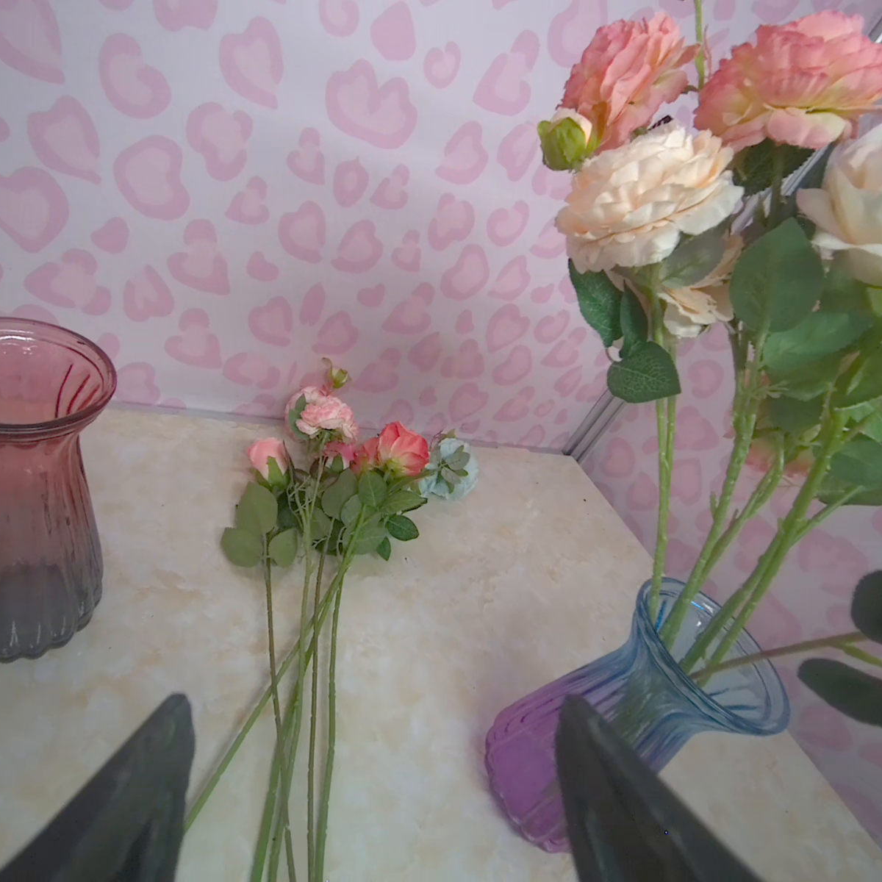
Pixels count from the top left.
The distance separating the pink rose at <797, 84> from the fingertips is 29.5 centimeters.
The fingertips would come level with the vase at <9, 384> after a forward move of 22.0 centimeters.
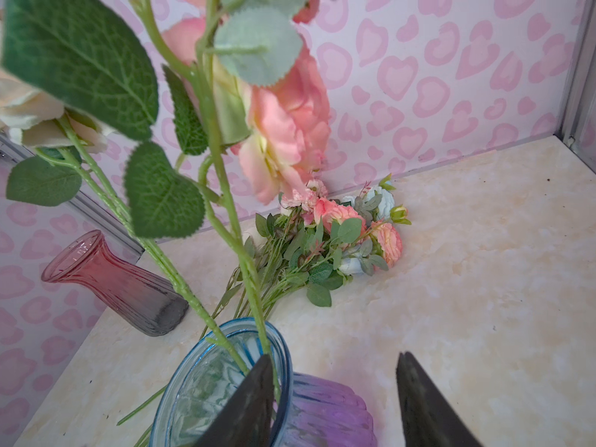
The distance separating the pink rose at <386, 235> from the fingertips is 31.6 centimeters.
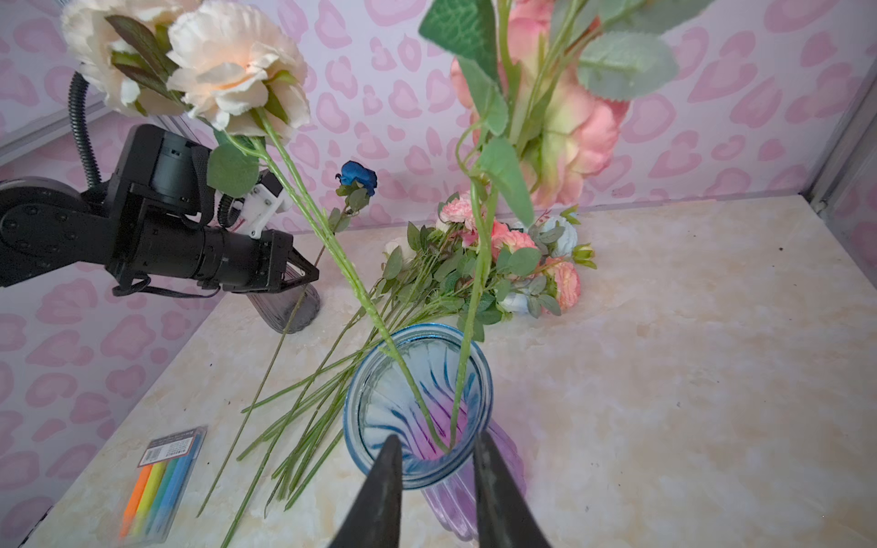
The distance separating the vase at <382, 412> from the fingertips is 13.7 centimeters.
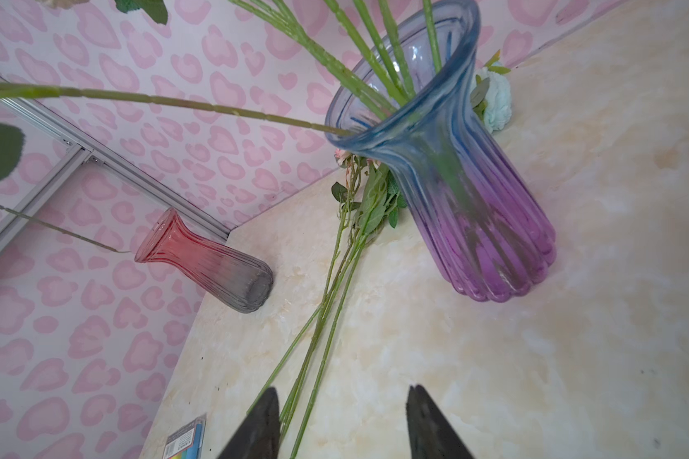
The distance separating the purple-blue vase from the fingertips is 17.4 centimeters.
